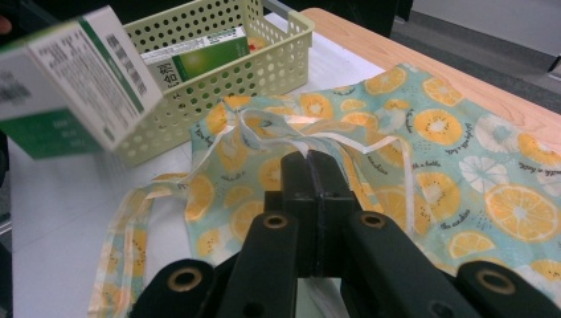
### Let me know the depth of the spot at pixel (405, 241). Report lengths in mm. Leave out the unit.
66

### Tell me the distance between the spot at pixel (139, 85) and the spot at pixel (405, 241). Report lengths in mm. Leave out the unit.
226

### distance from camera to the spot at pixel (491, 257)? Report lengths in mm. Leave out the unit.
226

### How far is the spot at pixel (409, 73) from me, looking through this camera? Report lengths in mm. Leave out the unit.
345

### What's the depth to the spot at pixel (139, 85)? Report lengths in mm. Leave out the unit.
226

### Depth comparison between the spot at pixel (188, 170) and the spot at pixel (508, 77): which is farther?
spot at pixel (508, 77)

